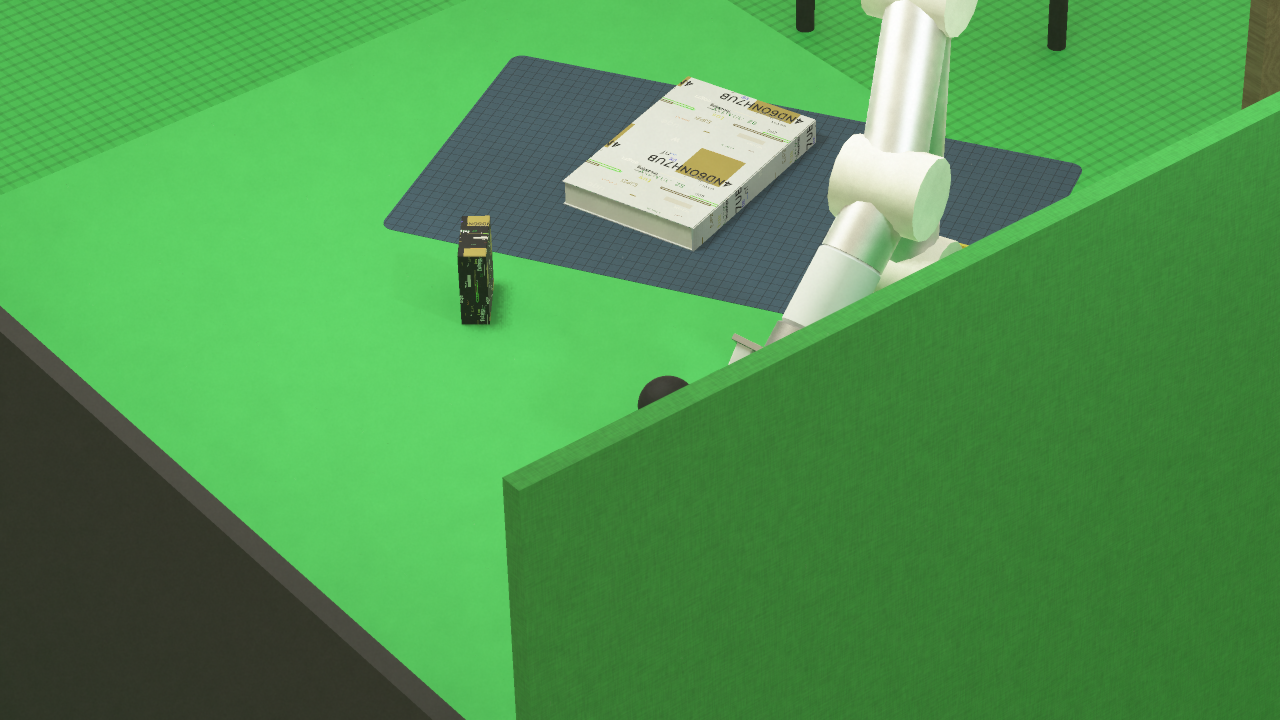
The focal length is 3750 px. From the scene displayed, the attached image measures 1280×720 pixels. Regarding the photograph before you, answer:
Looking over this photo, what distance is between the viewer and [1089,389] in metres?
3.025

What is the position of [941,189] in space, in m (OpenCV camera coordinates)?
(0.259, -0.146, 3.218)

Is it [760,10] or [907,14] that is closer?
[907,14]

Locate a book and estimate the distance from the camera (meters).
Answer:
[689,163], 3.834 meters

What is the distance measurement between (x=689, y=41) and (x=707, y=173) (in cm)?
30.1

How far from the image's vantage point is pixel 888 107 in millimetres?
3208

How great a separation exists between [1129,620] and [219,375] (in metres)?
0.935

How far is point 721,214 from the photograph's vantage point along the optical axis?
3.783 meters

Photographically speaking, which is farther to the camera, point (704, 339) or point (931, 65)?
point (704, 339)

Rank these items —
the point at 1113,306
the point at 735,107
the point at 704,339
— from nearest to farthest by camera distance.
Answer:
the point at 1113,306 < the point at 704,339 < the point at 735,107

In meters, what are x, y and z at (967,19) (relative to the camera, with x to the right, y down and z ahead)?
(0.285, -0.296, 3.264)

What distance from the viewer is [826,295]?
318.6cm

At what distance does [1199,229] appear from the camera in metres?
3.017

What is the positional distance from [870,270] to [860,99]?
31.81 inches

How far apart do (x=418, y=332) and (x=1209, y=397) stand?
0.868 metres

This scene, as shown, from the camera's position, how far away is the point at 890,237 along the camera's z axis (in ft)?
10.497

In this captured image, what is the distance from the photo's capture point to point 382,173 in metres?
3.884

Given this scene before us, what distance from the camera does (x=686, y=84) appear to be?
12.971ft
